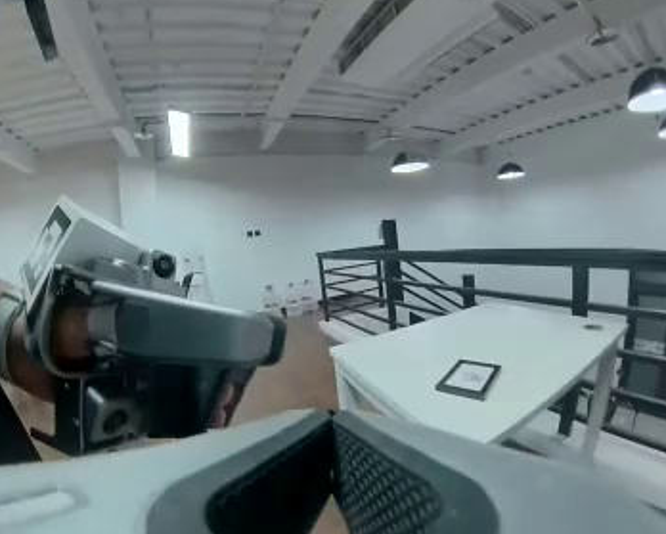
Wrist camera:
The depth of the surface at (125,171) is 324.2 cm.
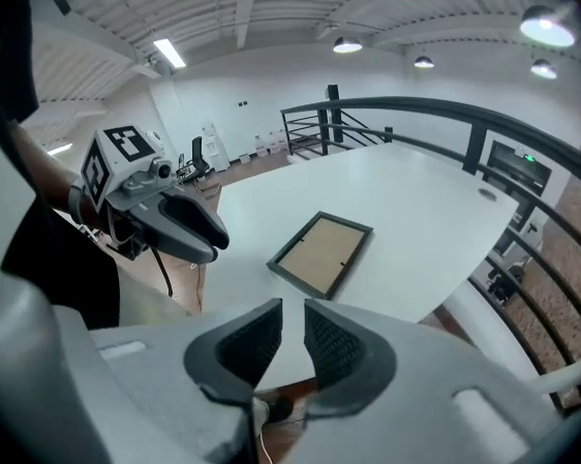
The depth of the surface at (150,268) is 140.7 cm.
